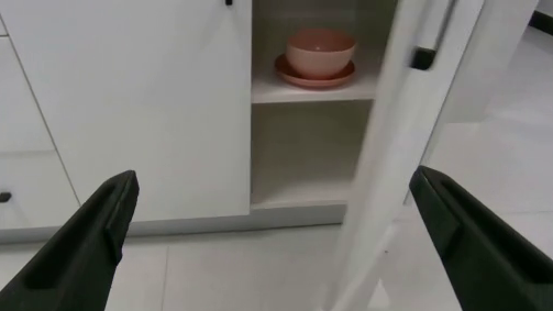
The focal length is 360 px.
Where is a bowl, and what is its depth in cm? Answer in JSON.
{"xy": [322, 55], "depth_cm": 67.5}
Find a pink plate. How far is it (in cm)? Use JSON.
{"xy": [288, 75], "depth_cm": 72.4}
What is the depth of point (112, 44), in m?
0.592
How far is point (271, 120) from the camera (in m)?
1.097
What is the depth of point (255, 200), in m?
0.888
